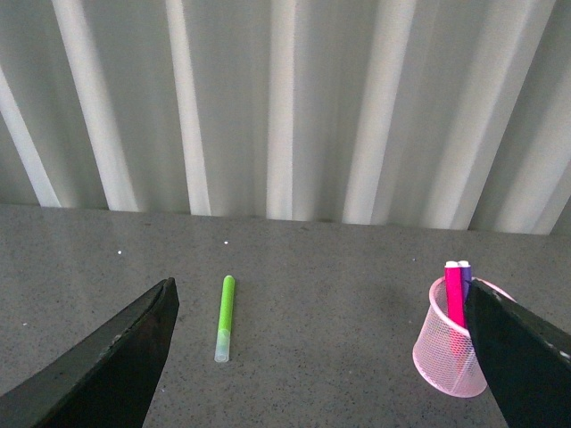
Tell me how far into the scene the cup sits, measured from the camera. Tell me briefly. I'd say 35.9 centimetres.
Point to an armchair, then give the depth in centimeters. I don't see an armchair.
